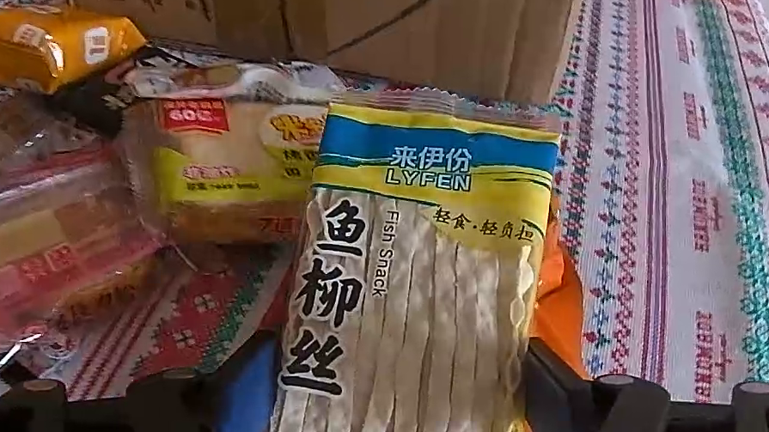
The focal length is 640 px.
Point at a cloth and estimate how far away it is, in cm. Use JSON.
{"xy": [696, 209], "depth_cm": 24.3}
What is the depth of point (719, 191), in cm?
25.1
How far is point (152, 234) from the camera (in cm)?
18.5
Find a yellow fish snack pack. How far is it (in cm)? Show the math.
Position in the image: (429, 209)
Edge pixels: (288, 309), (528, 335)
Size in pixels = √((528 - 288)² + (335 - 309)²) = 241 px
True size ≈ 5.2 cm
Depth = focal length × true size / size in pixels = 640 × 5.2 / 241 = 13.8 cm
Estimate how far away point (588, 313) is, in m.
0.20
